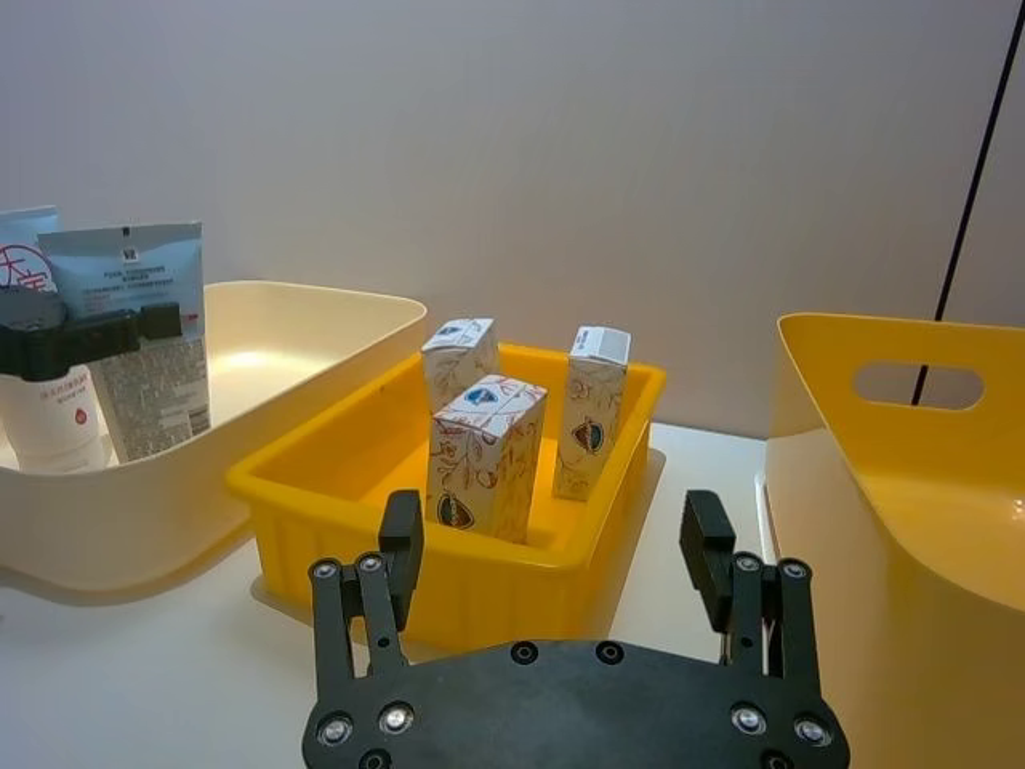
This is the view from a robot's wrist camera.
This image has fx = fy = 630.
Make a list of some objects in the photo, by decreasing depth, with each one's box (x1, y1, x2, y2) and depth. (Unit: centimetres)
- cream plastic bin: [0, 282, 426, 593]; 63.6 cm
- yellow plastic bin: [767, 314, 1025, 769]; 40.2 cm
- white tube: [0, 367, 107, 473]; 39.6 cm
- small white box: [421, 319, 498, 413]; 37.7 cm
- small white box: [553, 327, 631, 500]; 36.9 cm
- yellow plastic bin: [227, 344, 665, 649]; 36.5 cm
- small white box: [426, 375, 546, 543]; 28.2 cm

